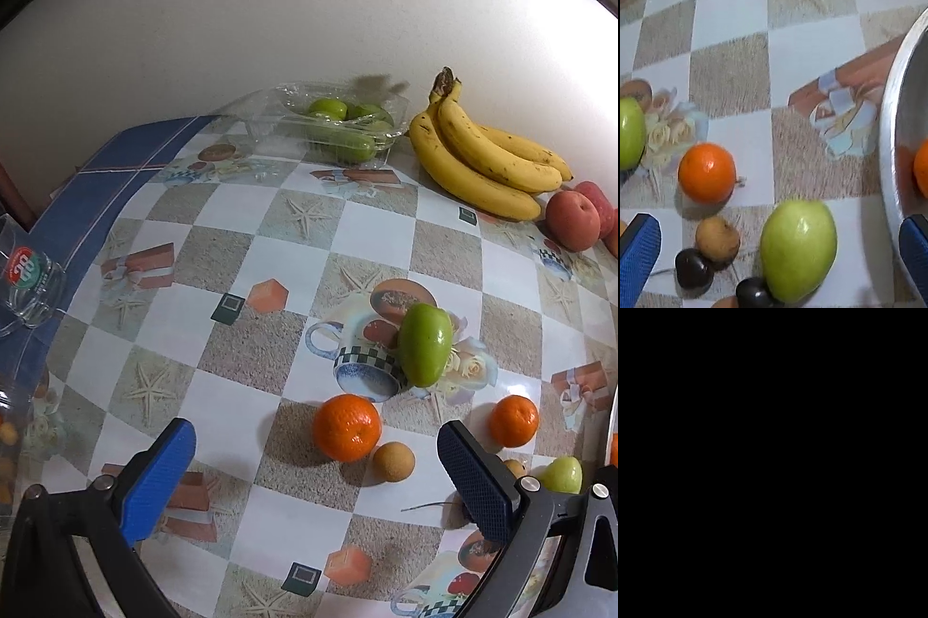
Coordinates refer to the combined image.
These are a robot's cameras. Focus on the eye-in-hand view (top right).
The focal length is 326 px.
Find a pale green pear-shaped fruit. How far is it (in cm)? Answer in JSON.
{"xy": [798, 258], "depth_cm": 14.3}
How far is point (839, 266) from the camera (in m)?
0.166
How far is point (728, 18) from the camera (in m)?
0.250
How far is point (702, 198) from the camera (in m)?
0.183
